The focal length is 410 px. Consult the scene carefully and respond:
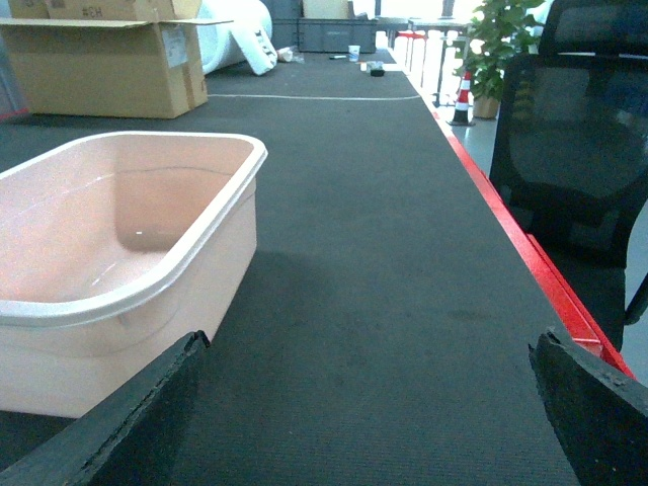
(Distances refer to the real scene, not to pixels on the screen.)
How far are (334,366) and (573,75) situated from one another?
1.18 meters

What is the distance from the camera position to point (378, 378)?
36.2 centimetres

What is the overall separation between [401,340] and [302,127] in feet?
2.68

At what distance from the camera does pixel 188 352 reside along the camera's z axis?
0.09 meters

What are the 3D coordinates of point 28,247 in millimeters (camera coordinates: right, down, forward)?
(-297, -4, 396)

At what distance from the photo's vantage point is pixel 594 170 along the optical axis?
1.15 meters

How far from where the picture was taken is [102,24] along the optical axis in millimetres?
957

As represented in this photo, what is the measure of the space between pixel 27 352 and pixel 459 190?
0.67 meters

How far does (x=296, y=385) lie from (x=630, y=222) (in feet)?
3.85

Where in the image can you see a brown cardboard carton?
[101, 66]

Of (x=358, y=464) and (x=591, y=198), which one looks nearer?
(x=358, y=464)

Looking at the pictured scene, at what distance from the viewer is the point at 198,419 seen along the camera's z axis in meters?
0.33

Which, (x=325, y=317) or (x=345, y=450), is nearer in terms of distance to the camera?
(x=345, y=450)

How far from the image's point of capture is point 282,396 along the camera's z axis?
345 millimetres

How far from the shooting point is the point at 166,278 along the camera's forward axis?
241mm

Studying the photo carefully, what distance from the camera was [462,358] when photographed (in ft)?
1.25

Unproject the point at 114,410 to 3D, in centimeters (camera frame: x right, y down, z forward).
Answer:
(-4.0, 2.9, 7.4)

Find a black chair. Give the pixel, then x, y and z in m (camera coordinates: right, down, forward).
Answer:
(577, 131), at (0.706, -0.346, 1.156)

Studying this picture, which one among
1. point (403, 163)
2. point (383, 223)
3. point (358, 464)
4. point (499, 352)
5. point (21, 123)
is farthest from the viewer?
point (21, 123)
